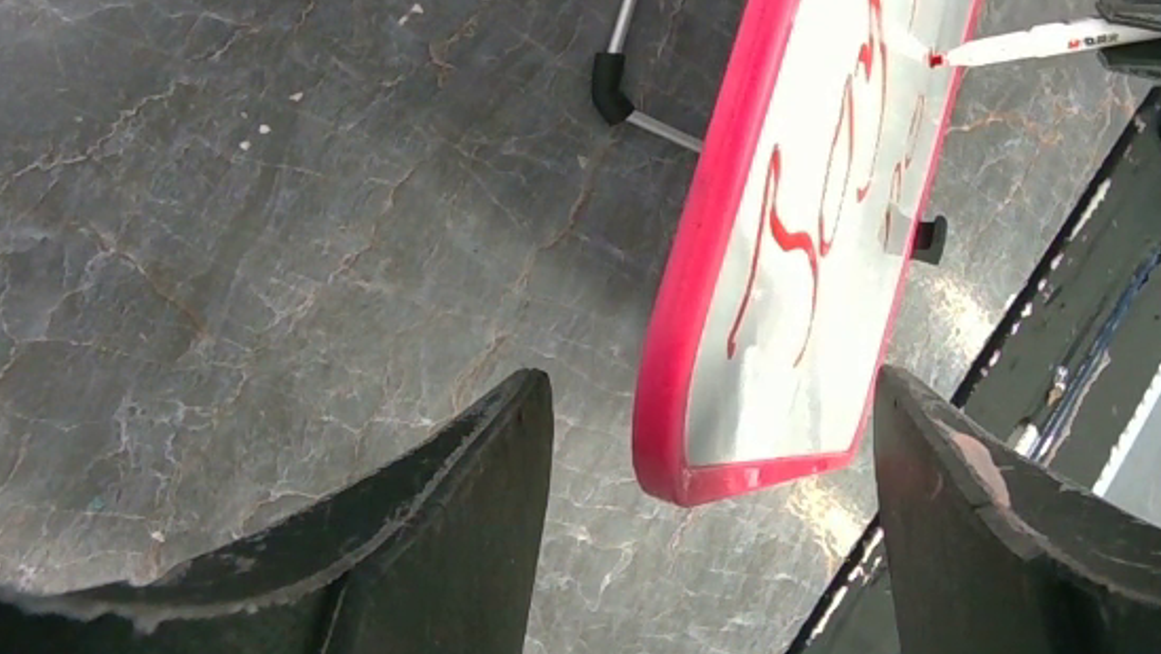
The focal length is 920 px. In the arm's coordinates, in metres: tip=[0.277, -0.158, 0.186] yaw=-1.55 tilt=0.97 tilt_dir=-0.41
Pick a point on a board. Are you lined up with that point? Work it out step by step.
Board: pixel (728, 409)
Where the gripper would land, going straight down: (708, 388)
Gap right in the image ≈ 0.000 m
Gap up in the image ≈ -0.002 m
Image right, in the arm's axes = (cos(yaw), sin(yaw)) = (cos(-1.55), sin(-1.55)) = (0.021, -1.000)
Image up, in the arm's axes = (-sin(yaw), cos(yaw)) = (1.000, 0.021)
Move = gap right × image right + gap up × image up = 0.000 × (0.021, -1.000) + (-0.002) × (1.000, 0.021) = (-0.002, 0.000) m
Target = tip + move = (0.277, -0.158) + (-0.002, 0.000) = (0.275, -0.158) m
Length of the move = √((-0.002)² + 0.000²) = 0.002 m
Lined up (within 0.02 m)? 0.002 < 0.02, so yes
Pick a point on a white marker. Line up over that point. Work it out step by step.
White marker: pixel (1052, 39)
Where the gripper would land, going straight down: (708, 388)
Gap right in the image ≈ 0.163 m
Gap up in the image ≈ 0.087 m
Image right, in the arm's axes = (cos(yaw), sin(yaw)) = (cos(-1.55), sin(-1.55)) = (0.021, -1.000)
Image up, in the arm's axes = (-sin(yaw), cos(yaw)) = (1.000, 0.021)
Move = gap right × image right + gap up × image up = 0.163 × (0.021, -1.000) + 0.087 × (1.000, 0.021) = (0.090, -0.161) m
Target = tip + move = (0.277, -0.158) + (0.090, -0.161) = (0.367, -0.319) m
Length of the move = √(0.090² + (-0.161)²) = 0.184 m
Lined up already (within 0.02 m)? 0.184 ≥ 0.02, so no
